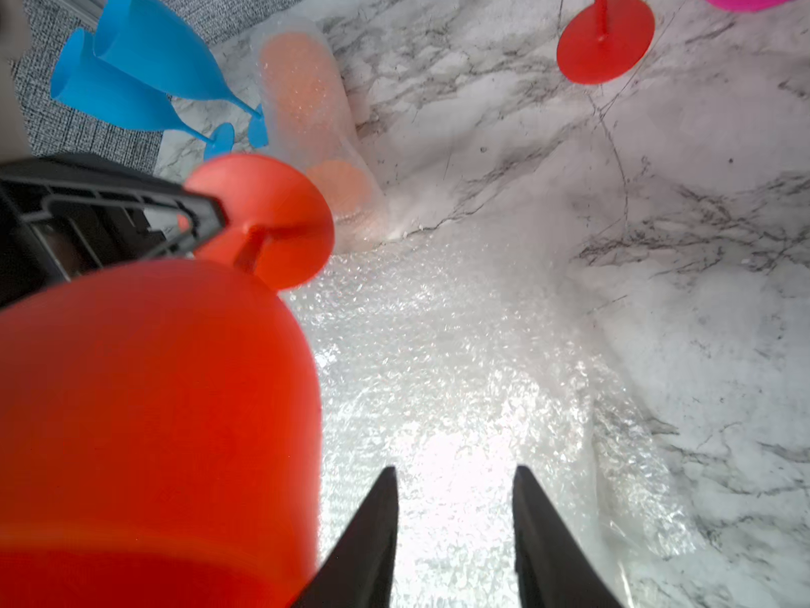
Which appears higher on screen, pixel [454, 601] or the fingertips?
the fingertips
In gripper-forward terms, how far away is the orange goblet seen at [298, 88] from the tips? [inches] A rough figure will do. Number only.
13
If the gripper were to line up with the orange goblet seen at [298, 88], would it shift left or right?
left
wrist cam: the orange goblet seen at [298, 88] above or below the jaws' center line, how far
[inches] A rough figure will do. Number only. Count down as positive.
-4
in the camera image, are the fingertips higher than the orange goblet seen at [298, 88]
no
